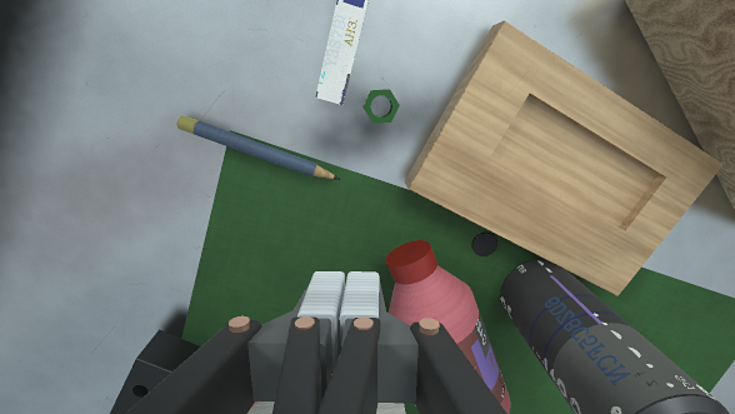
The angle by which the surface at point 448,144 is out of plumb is 90 degrees.
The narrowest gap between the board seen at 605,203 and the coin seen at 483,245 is 0.4 cm.
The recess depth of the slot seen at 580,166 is 0.7 cm.
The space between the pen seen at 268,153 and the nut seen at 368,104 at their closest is 4.1 cm.
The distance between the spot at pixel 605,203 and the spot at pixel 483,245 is 8.5 cm.
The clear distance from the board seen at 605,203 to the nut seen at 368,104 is 2.8 cm.
